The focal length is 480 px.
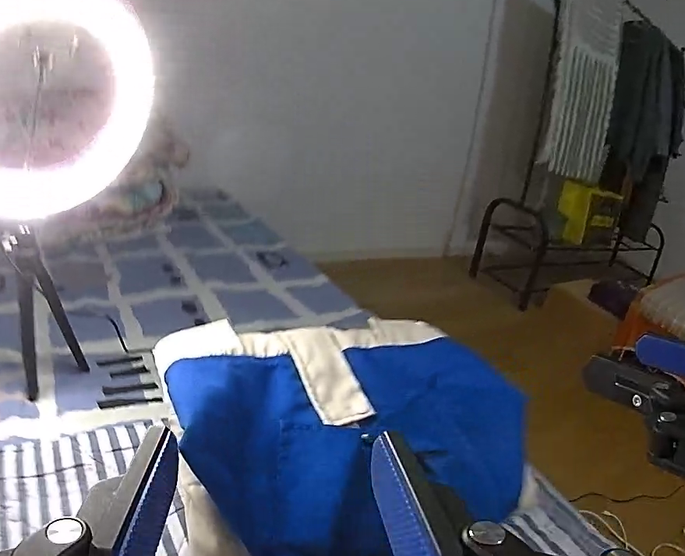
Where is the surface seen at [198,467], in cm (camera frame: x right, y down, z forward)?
(-9.1, 12.2, 27.7)

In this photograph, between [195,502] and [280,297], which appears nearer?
[195,502]

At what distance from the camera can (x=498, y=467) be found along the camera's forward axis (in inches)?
14.99

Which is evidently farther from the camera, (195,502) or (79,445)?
(79,445)

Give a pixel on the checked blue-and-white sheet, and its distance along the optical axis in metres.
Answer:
(190, 286), 0.820 metres

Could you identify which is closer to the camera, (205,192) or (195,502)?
(195,502)

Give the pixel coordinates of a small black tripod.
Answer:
[29, 325]

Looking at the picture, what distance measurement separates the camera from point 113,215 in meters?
0.940

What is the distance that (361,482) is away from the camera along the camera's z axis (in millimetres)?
330

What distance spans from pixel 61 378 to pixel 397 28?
5.612ft

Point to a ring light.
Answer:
(38,92)

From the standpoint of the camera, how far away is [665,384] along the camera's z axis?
160 mm

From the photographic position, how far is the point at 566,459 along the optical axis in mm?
1060

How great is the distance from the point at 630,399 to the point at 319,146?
1.664 m

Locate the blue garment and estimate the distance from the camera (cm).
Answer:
(346, 450), 35.0 cm

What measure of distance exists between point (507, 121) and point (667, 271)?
63.61 inches

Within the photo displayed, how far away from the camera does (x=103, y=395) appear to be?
0.508m

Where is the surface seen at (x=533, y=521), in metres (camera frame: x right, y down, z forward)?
(0.213, 0.250, 0.430)

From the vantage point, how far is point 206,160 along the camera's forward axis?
1.525m

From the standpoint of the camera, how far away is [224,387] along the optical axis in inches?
14.13

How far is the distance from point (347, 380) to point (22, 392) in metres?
0.393
